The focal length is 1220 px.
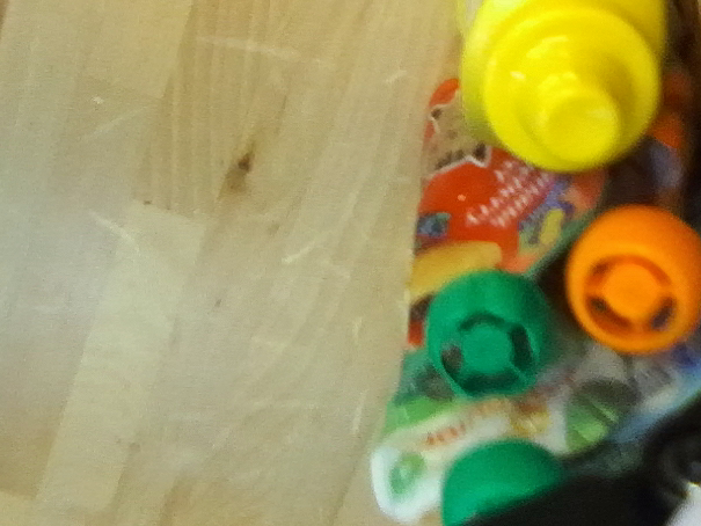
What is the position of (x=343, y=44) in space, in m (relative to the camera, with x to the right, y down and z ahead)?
(-0.002, -0.074, 0.409)

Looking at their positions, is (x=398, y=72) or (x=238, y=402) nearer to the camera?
(x=398, y=72)

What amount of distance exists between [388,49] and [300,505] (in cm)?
19.5

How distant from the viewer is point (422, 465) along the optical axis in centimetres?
32.9

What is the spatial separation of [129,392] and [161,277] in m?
0.052

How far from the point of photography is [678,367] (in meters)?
0.318

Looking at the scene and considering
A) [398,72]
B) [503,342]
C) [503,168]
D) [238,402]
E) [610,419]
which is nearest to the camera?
[503,342]

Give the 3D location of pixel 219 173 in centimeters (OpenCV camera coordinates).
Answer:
(-4.5, -3.2, 43.5)

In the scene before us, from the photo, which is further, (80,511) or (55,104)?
(80,511)

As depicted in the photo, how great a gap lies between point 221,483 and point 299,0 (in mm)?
201

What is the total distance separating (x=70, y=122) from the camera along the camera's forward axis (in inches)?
16.98

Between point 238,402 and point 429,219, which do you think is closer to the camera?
point 429,219

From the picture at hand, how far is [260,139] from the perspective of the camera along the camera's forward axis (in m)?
0.428

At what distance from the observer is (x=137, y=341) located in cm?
47.2

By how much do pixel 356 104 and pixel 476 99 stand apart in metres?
0.137

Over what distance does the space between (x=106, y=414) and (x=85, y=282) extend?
5.8cm

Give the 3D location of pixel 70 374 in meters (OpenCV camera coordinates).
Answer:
(-0.104, 0.041, 0.481)

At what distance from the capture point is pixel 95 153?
1.431 ft

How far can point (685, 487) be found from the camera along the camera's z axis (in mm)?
104

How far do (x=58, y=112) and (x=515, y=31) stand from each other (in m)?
0.214

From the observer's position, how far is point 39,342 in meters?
0.475

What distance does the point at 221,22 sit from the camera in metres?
0.409

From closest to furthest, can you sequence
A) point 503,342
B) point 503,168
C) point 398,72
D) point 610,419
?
point 503,342
point 610,419
point 503,168
point 398,72
